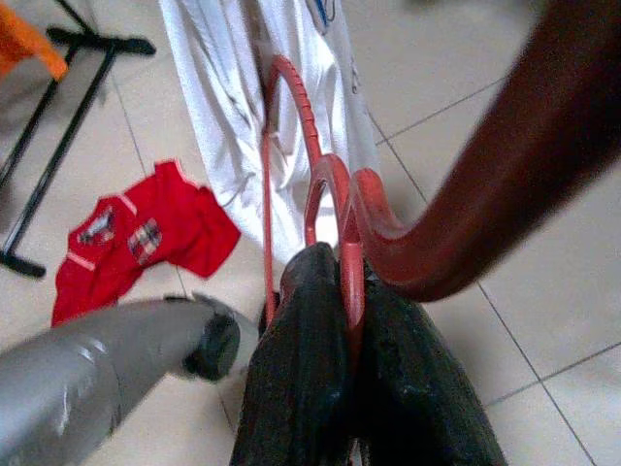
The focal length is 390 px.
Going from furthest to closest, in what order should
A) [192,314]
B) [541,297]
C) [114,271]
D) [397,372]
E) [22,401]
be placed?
[114,271], [541,297], [192,314], [22,401], [397,372]

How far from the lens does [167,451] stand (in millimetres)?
765

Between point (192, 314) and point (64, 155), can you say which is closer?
point (192, 314)

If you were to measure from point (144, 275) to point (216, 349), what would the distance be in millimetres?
509

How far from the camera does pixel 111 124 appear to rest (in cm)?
102.3

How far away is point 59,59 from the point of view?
89.8cm

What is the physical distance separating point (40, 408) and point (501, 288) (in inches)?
26.34

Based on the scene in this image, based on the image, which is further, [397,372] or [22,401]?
[22,401]

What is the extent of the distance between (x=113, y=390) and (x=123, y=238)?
2.229 ft

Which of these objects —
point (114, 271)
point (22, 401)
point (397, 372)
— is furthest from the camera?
point (114, 271)

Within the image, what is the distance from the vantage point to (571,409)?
619 millimetres

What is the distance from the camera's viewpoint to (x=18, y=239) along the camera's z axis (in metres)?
1.005

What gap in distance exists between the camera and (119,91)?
104.8 cm

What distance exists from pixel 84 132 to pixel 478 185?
1.194 metres

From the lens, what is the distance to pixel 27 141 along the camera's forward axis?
1091 millimetres

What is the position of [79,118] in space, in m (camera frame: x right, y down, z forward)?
(-0.618, -0.296, 1.057)

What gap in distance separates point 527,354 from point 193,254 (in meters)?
0.663

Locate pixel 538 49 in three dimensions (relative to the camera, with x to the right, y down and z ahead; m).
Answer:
(0.028, -0.022, 0.048)

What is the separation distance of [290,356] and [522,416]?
0.723 meters

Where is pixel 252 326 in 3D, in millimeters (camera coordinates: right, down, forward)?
(-80, 139, 561)

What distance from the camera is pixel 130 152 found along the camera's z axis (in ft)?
3.211

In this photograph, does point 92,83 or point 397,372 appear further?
point 92,83

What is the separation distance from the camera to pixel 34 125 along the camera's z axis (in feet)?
3.602
